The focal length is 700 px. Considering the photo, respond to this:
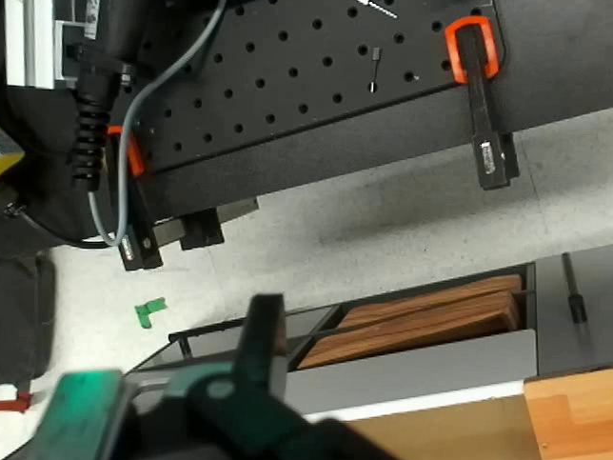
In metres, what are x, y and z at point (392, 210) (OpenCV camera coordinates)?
(0.156, -0.036, 1.248)

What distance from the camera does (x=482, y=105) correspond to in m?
0.436

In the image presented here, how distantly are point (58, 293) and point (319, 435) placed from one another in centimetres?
151.3

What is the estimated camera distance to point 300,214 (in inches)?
51.23

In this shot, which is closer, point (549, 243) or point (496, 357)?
point (496, 357)

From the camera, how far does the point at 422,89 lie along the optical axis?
0.476m

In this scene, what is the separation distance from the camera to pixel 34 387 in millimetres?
1592

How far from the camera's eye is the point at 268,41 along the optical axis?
1.661 feet

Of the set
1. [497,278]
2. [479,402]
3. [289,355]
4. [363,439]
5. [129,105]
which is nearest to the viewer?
[363,439]

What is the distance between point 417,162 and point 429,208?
0.084 m

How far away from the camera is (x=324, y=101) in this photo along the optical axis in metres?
0.500

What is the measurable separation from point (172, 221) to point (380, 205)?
2.239 ft

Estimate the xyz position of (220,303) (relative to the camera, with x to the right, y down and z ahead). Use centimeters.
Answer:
(-16.9, 14.6, 139.5)

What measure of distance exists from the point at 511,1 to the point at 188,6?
0.232 meters

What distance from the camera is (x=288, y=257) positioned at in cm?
132.7

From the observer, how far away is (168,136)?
1.846ft

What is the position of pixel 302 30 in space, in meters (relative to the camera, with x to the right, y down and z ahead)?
(-0.002, -0.140, 0.494)

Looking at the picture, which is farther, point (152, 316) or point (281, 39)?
point (152, 316)

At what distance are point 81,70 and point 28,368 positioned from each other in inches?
44.68

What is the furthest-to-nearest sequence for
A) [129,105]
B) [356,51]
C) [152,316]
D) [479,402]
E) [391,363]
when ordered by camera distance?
[152,316] → [391,363] → [479,402] → [129,105] → [356,51]

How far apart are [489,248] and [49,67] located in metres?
0.870

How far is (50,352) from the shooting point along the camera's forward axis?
5.100 feet

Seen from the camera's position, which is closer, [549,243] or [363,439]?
[363,439]
